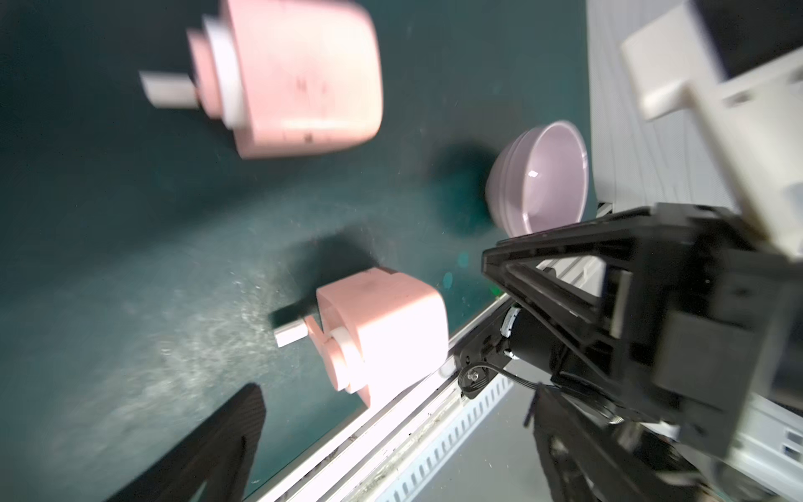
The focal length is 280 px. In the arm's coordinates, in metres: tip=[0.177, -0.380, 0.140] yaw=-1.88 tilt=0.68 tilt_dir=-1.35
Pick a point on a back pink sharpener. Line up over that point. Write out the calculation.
Back pink sharpener: at (380, 342)
Going straight down, the gripper lands at: (293, 299)
Gap right in the image ≈ 0.026 m
Gap up in the image ≈ -0.008 m
Image right, in the arm's axes = (cos(yaw), sin(yaw)) = (cos(-1.88), sin(-1.88)) = (-0.304, -0.953)
Image up, in the arm's axes = (-sin(yaw), cos(yaw)) = (0.953, -0.304)
Move = gap right × image right + gap up × image up = 0.026 × (-0.304, -0.953) + (-0.008) × (0.953, -0.304) = (-0.016, -0.022) m
Goal = tip + move = (0.177, -0.380) + (-0.016, -0.022) = (0.161, -0.402) m
Distance to move = √((-0.016)² + (-0.022)²) = 0.027 m
Lined up before moving (within 0.02 m)? 0.027 ≥ 0.02, so no
